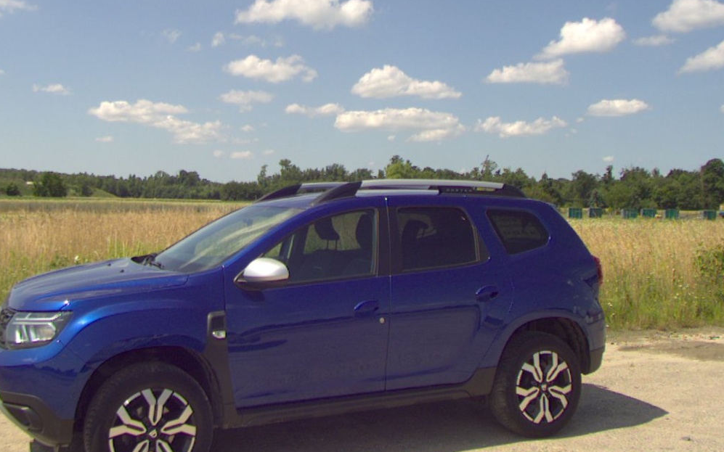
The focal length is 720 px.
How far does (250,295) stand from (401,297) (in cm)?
98

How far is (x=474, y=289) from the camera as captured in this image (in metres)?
4.74

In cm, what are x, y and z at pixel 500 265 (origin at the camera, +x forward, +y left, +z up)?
(491, -89, -25)

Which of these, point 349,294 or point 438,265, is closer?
point 349,294

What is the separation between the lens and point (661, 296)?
36.6ft

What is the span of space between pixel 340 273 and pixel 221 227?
954 mm

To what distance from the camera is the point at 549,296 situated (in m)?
5.04

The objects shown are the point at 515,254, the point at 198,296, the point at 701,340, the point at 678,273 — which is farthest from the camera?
the point at 678,273

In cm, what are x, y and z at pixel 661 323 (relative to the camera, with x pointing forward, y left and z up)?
(1020, -389, -123)

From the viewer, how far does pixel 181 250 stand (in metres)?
4.64

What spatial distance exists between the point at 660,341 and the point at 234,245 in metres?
6.71

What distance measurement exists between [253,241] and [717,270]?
9538 mm

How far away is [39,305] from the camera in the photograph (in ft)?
12.0

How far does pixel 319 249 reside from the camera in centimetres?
583

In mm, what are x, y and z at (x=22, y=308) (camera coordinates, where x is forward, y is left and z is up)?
(3768, 1868, -442)

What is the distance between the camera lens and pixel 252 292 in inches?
161

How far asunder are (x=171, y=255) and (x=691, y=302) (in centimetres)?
853

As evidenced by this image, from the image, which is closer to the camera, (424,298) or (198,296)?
(198,296)

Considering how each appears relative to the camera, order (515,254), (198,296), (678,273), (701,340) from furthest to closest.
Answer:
(678,273) > (701,340) > (515,254) > (198,296)

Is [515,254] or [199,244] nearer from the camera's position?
[199,244]

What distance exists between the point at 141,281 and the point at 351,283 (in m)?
1.26

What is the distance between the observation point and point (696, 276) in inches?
449

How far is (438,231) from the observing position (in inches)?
250
